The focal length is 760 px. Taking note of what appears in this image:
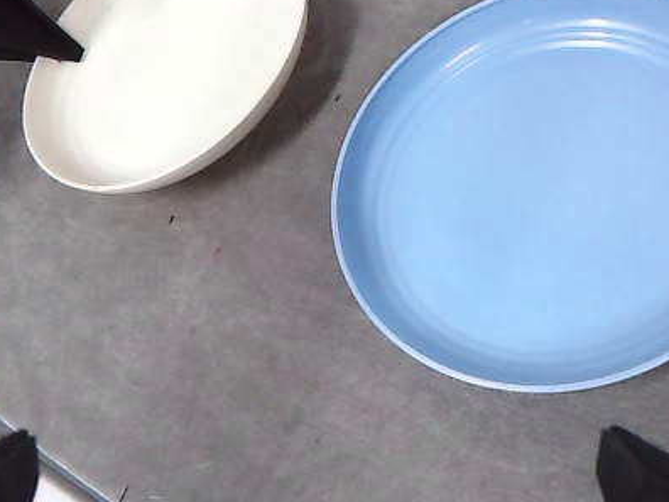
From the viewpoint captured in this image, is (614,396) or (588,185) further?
(588,185)

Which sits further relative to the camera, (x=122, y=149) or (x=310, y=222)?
(x=122, y=149)

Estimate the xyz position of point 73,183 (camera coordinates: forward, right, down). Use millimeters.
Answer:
(447, -154, -40)

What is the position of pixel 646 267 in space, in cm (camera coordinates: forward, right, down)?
(33.0, 13.3, 0.7)

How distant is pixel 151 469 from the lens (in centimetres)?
39.8

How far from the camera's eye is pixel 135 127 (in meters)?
0.482

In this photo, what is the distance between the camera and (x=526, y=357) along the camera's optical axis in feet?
1.092

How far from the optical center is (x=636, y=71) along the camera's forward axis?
36.0 centimetres

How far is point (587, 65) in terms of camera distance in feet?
1.216

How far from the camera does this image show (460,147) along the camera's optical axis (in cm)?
38.1

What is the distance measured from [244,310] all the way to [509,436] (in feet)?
0.508

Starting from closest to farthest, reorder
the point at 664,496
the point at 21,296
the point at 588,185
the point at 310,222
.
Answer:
the point at 664,496
the point at 588,185
the point at 310,222
the point at 21,296

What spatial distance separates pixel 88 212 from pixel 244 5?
0.162 metres

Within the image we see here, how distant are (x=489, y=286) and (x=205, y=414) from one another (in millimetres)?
162

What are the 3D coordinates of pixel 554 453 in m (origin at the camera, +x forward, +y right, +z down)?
(0.322, 0.093, 0.086)

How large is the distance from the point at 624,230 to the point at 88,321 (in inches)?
11.84

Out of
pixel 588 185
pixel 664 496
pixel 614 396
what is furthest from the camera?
pixel 588 185

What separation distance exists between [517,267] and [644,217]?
58mm

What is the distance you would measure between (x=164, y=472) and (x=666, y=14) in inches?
12.91

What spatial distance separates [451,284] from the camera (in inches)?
14.15

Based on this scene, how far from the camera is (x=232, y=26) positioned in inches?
18.77

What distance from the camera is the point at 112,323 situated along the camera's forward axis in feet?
1.456

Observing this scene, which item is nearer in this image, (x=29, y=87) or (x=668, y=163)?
(x=668, y=163)
